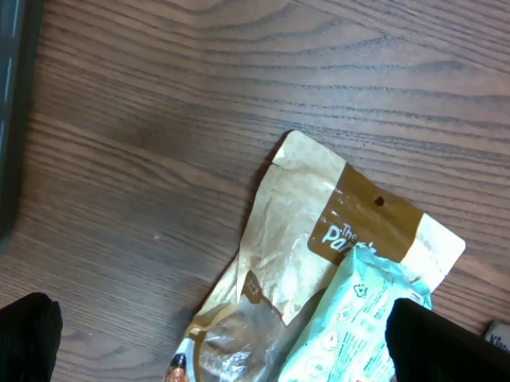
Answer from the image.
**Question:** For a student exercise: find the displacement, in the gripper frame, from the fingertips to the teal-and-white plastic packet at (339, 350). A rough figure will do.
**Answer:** Right by 3 in, down by 4 in, forward by 3 in

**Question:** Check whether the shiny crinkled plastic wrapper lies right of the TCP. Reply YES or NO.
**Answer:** YES

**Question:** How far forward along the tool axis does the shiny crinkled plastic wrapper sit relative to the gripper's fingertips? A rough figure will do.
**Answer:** Approximately 5 in

